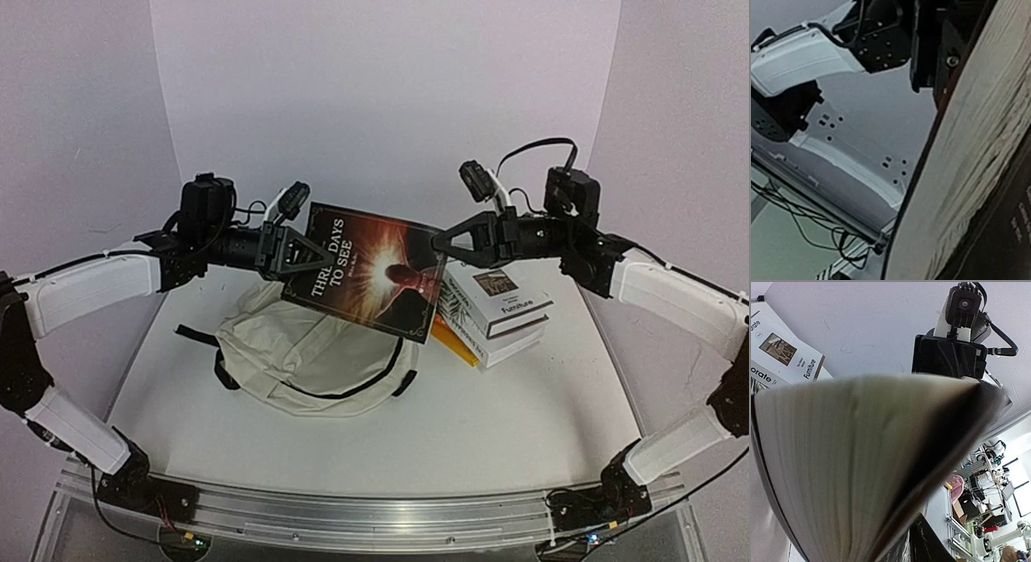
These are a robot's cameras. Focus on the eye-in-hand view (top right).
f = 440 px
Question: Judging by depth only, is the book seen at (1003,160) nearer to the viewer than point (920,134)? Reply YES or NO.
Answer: YES

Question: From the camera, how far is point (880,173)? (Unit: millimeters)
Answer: approx. 608 millimeters

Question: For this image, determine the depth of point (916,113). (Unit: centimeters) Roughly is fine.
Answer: approx. 79 centimeters

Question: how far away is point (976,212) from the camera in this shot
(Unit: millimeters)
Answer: approx. 100 millimeters

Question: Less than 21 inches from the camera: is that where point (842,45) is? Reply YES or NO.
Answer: YES

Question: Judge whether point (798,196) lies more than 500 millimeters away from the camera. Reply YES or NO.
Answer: YES

